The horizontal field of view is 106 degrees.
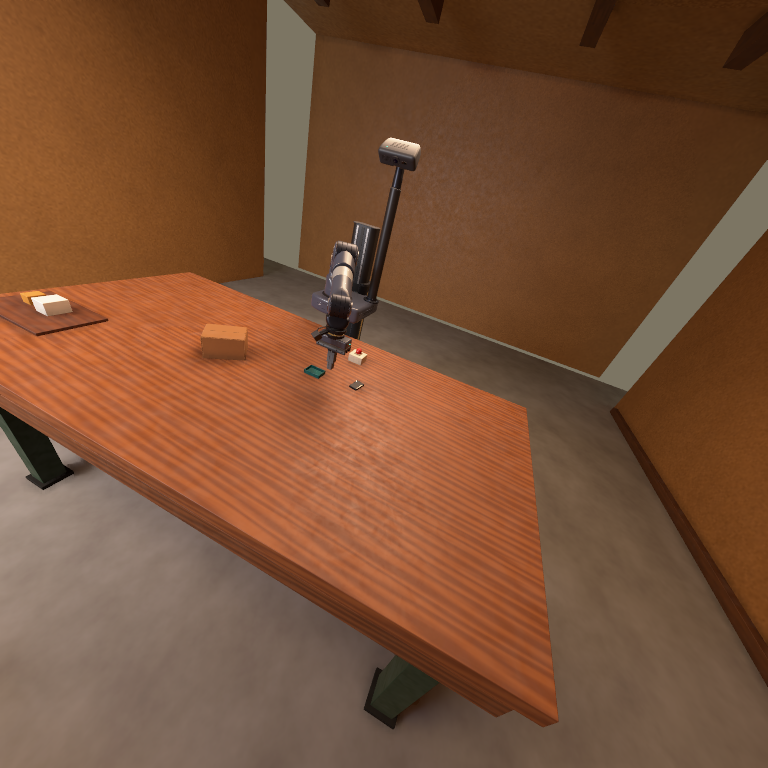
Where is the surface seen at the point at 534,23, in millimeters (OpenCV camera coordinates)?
(1298, -3109, 2456)

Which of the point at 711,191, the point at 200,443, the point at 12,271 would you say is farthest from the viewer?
the point at 711,191

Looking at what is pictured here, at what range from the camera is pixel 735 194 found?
3.019 meters

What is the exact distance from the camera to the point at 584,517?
6.200ft

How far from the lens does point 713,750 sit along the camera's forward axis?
1.078 metres

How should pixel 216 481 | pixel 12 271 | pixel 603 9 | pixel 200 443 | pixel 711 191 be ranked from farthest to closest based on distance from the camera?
1. pixel 711 191
2. pixel 12 271
3. pixel 603 9
4. pixel 200 443
5. pixel 216 481

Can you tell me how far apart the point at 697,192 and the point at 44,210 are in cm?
606.7

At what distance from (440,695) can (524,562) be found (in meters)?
0.787

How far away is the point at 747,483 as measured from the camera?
1756mm

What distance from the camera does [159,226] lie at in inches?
111.32

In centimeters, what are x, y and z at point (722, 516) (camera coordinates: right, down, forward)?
(215.5, 84.3, 181.3)

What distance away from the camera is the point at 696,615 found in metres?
1.510

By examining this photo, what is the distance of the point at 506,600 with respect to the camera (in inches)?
23.50

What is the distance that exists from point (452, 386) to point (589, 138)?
3.944 m

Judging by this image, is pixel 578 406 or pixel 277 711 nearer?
pixel 277 711

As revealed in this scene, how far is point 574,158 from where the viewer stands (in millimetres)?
3340

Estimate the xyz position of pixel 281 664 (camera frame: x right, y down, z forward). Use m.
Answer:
(-0.357, 0.976, 0.991)

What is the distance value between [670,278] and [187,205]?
5.622 m

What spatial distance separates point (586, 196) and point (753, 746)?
14.677 feet

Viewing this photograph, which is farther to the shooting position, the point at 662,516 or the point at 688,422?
the point at 688,422

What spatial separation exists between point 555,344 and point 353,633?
14.527ft

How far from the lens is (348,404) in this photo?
1012mm

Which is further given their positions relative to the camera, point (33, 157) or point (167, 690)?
point (33, 157)
